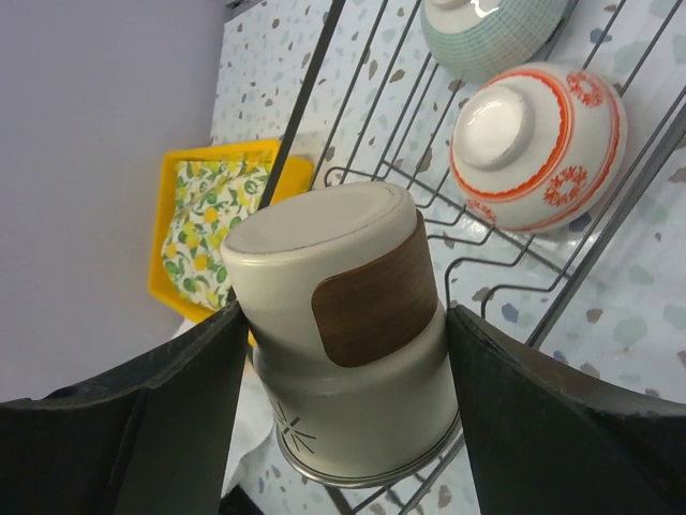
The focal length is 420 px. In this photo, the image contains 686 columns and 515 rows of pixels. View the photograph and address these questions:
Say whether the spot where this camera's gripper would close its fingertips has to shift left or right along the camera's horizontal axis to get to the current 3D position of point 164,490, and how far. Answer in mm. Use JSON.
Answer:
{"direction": "left", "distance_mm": 36}

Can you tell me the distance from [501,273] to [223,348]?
258 mm

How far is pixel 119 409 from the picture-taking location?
6.7 cm

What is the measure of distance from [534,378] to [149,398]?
0.07 m

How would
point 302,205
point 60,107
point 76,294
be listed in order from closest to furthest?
point 302,205 → point 60,107 → point 76,294

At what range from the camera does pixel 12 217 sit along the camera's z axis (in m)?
0.60

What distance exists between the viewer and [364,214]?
119 mm

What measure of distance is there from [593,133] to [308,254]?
20.3 centimetres

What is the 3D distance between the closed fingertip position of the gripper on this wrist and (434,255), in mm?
237

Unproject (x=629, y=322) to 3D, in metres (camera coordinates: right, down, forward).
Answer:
(0.174, 0.036, 0.261)

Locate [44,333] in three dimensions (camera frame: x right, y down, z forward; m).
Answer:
(-0.483, 0.109, 0.655)

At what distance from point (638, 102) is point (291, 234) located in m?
0.26

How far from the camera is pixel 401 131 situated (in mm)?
409

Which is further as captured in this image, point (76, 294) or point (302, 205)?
point (76, 294)

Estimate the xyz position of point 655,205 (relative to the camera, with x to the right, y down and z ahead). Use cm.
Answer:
(18.6, -3.6, 25.4)

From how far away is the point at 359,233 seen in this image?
4.29 inches

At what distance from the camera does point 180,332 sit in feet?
2.19

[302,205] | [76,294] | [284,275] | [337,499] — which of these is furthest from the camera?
[76,294]

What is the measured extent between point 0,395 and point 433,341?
0.77 m

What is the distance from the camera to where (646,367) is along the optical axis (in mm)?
253

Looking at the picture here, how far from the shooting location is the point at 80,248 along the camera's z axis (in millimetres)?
667

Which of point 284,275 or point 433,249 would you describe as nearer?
point 284,275

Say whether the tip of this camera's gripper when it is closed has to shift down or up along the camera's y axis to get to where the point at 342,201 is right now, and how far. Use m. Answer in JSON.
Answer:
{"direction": "up", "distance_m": 0.038}

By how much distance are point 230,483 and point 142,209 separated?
462 millimetres

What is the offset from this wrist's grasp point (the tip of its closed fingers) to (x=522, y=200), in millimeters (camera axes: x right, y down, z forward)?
(105, -56, 104)

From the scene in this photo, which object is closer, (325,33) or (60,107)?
(325,33)

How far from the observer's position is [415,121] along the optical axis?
1.302ft
